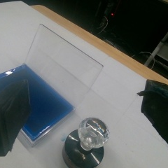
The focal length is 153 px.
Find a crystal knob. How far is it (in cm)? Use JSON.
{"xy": [94, 130], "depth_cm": 16.1}
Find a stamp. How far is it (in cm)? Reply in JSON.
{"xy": [83, 150], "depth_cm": 18.6}
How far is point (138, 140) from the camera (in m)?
0.253
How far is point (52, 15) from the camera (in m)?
0.571
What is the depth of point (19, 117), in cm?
8.2
